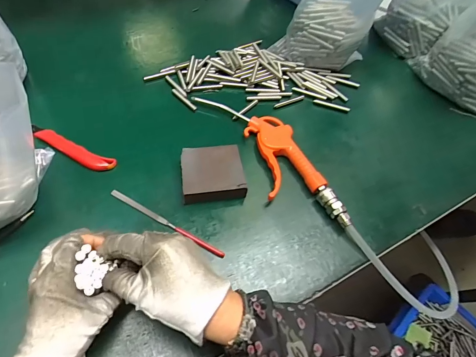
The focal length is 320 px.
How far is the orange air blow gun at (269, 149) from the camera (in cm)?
44.7
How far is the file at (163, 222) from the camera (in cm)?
38.2
